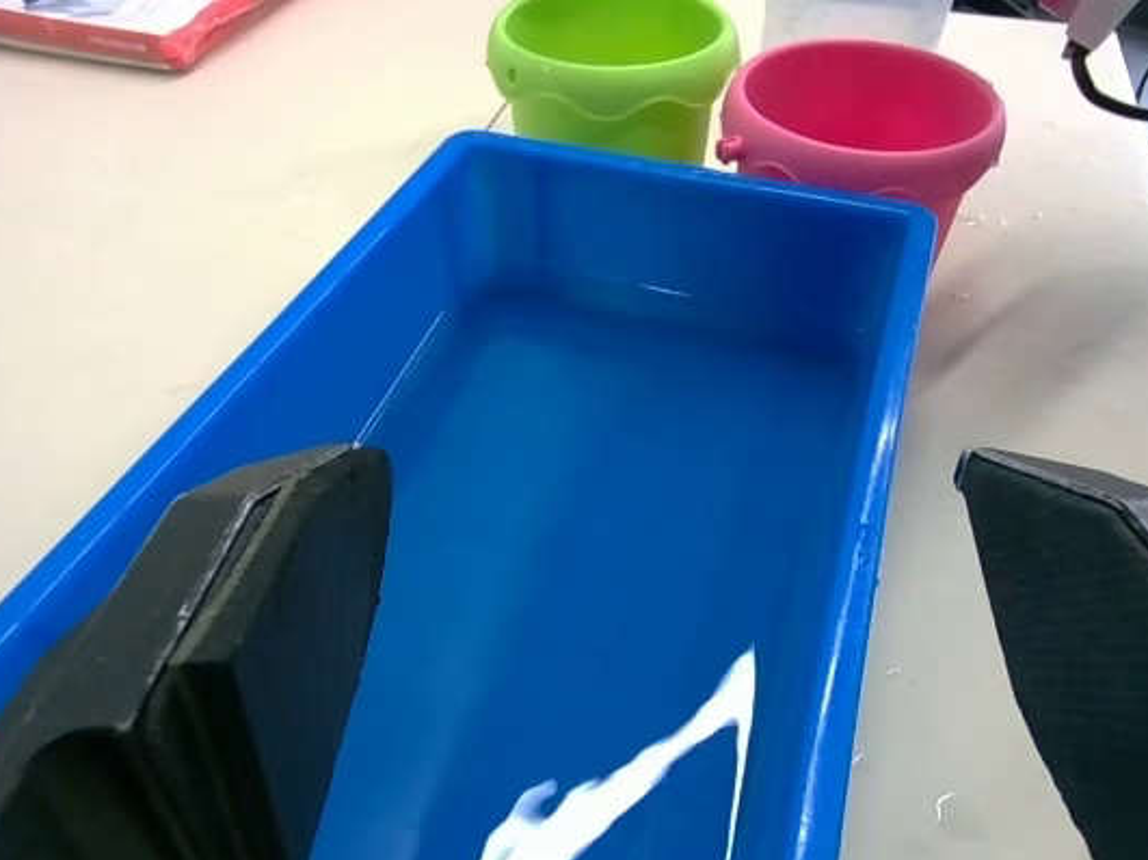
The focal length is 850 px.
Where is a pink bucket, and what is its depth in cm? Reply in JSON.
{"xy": [870, 117], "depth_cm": 38.8}
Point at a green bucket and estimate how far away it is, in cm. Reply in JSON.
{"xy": [599, 74], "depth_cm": 34.4}
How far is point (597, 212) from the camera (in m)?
0.348
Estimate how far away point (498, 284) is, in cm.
37.7
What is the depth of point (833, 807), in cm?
17.0
